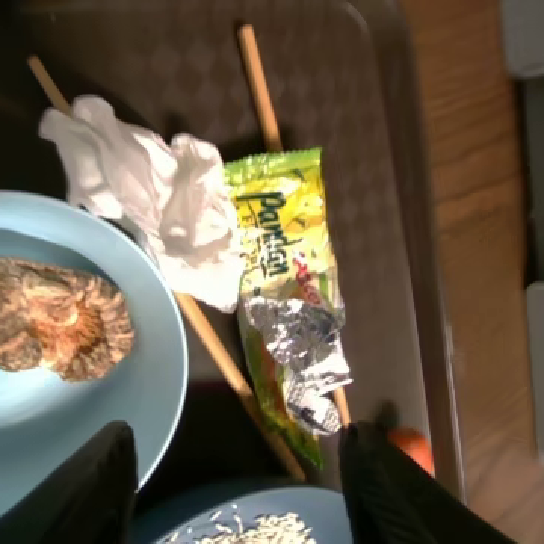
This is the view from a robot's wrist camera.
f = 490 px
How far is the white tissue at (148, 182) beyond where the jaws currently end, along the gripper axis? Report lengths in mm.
~87 mm

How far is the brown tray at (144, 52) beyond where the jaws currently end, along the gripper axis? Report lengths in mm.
~158 mm

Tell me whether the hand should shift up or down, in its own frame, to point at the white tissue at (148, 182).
up

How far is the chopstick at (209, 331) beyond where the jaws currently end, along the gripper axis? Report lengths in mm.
~124 mm

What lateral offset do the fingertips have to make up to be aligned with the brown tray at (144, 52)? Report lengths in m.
0.041 m left

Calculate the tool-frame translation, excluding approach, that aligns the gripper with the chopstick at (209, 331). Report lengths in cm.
1.4 cm left, 5.4 cm down

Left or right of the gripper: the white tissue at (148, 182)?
left

